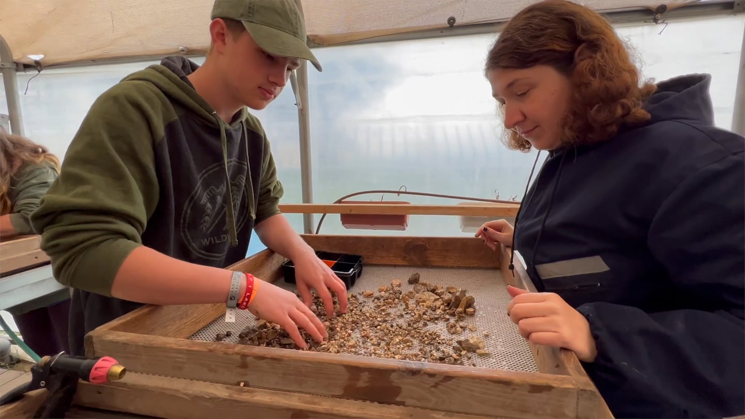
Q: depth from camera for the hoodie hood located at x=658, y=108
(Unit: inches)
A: 37
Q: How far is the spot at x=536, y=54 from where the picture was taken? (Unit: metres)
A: 0.97
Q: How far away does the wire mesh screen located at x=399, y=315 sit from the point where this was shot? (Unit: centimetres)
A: 114
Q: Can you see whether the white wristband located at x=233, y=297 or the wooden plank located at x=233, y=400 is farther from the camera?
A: white wristband
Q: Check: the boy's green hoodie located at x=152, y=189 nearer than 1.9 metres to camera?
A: yes
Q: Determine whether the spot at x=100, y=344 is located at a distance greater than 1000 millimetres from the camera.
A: no
